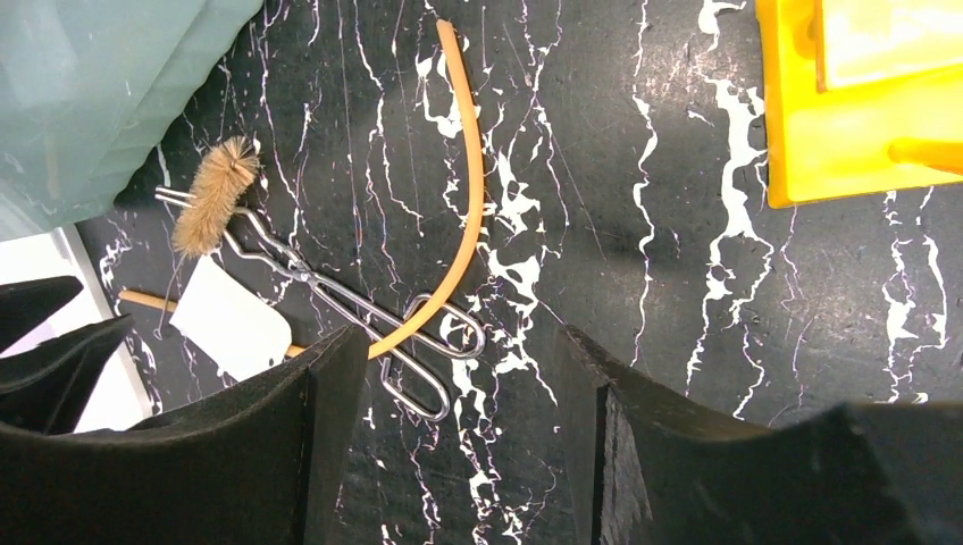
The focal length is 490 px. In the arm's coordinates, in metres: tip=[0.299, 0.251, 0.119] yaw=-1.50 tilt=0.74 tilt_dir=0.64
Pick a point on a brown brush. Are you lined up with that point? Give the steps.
Brown brush: pixel (225, 175)
Going straight down, the gripper lands at: (557, 261)
Error right in the picture ≈ -0.193 m
Error up in the picture ≈ 0.038 m
Picture right, in the arm's axes = (cos(yaw), sin(yaw)) = (cos(-1.50), sin(-1.50)) = (0.071, -0.997)
Picture up, in the arm's axes = (-sin(yaw), cos(yaw)) = (0.997, 0.071)
Move = error right * picture right + error up * picture up = -0.193 * (0.071, -0.997) + 0.038 * (0.997, 0.071) = (0.024, 0.195) m
New position = tip + move = (0.299, 0.251) + (0.024, 0.195) = (0.323, 0.446) m
Length of the move = sqrt(0.024^2 + 0.195^2) = 0.196 m
Lined up (within 0.02 m)? 0.196 >= 0.02, so no
